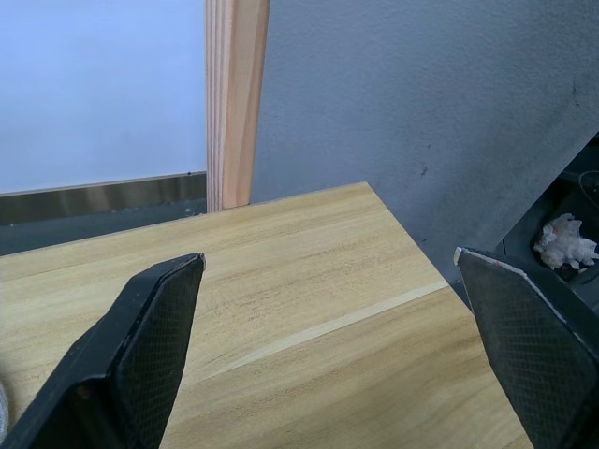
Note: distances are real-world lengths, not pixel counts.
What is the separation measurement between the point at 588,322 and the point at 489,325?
0.085 ft

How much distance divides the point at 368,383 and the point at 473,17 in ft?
1.55

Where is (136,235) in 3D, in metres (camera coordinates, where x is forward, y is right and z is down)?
(0.228, -0.103, 0.008)

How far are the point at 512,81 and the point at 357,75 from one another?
29.5 centimetres

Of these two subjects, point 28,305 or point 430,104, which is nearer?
point 28,305

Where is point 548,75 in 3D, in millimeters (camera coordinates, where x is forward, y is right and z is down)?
(588, 408, -243)

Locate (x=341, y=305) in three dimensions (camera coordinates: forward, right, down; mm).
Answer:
(217, 25, 49)

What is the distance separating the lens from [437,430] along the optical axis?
17.5 cm

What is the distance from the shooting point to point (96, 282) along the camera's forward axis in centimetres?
20.1

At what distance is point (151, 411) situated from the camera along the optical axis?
2.75 inches

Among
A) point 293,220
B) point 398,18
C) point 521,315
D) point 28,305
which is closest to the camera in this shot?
point 521,315

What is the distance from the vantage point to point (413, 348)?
8.03 inches

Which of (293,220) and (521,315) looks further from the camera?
(293,220)

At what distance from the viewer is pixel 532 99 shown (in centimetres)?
62.3

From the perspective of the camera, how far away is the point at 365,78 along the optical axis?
456 mm

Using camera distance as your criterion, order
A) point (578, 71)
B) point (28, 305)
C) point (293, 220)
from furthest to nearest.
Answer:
point (578, 71) > point (293, 220) > point (28, 305)

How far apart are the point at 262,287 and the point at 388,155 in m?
0.44

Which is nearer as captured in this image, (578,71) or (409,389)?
(409,389)

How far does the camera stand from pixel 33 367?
166 millimetres

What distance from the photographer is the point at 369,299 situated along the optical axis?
0.22 metres

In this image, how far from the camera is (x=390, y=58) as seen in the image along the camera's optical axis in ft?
1.48

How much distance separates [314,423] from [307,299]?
0.220 feet
